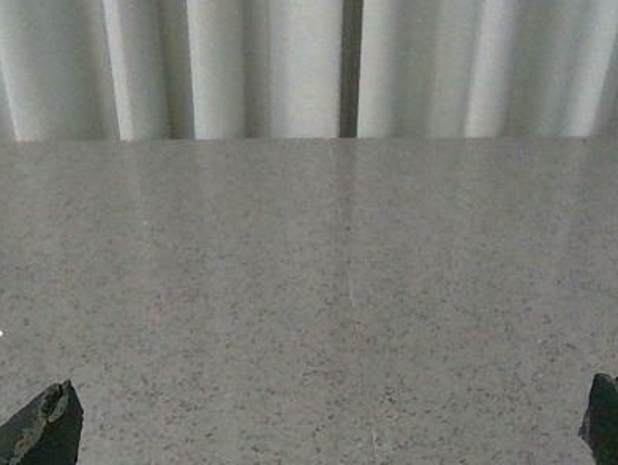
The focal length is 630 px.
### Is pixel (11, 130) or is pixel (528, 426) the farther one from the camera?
pixel (11, 130)

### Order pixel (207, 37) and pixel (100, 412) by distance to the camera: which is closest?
pixel (100, 412)

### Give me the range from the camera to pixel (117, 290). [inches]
16.2 inches

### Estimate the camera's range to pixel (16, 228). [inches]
19.2 inches

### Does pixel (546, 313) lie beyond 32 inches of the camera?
nope

